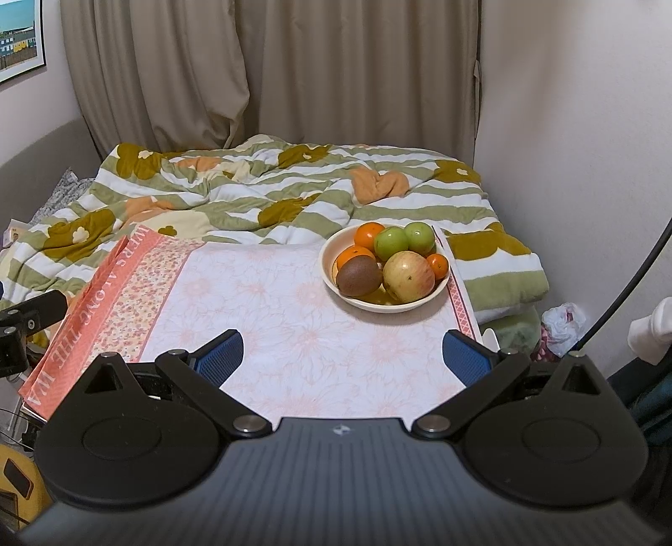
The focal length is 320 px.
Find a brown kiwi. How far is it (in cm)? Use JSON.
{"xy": [360, 275], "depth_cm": 41.0}
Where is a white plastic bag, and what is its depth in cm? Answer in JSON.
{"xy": [565, 321], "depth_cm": 70.5}
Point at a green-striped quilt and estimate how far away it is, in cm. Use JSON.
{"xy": [267, 190], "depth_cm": 112.0}
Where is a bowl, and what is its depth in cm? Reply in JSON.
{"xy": [341, 240], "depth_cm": 53.3}
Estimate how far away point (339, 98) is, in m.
1.42
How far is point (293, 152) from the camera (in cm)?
132.8
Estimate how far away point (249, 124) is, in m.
1.46
